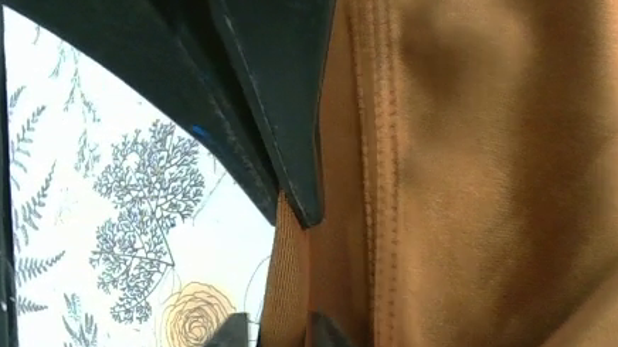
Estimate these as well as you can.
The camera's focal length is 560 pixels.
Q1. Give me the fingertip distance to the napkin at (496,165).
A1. Approx. 7.9 cm

